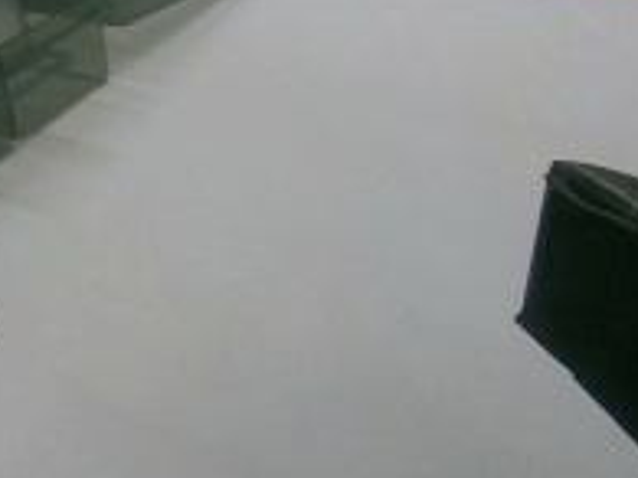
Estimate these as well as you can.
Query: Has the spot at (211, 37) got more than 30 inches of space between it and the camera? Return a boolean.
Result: False
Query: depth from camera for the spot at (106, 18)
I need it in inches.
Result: That's 11.5 inches.
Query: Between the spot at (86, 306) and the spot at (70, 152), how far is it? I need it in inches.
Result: Straight line: 3.4 inches.
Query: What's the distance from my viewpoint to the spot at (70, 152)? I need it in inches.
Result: The depth is 10.4 inches.
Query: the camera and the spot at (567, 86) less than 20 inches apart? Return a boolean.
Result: True
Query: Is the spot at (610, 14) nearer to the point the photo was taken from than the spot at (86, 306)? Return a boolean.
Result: False
